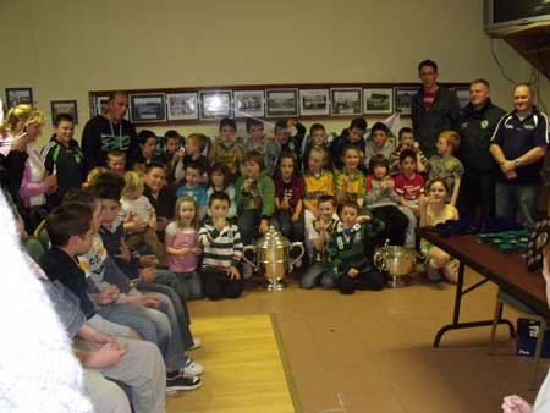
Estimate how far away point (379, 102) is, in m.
5.426
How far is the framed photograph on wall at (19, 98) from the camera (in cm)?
494.5
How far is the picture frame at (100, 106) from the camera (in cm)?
510.5
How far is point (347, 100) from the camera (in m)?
5.402
